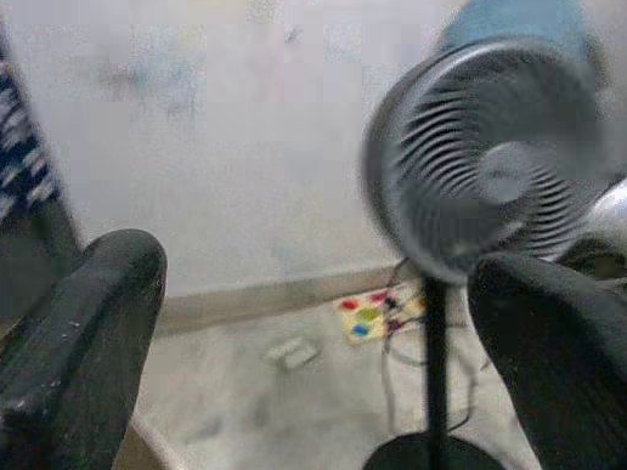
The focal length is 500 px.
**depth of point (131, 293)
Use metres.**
roughly 0.08 m

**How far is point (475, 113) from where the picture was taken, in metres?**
roughly 0.48 m

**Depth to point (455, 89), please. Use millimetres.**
roughly 475 mm

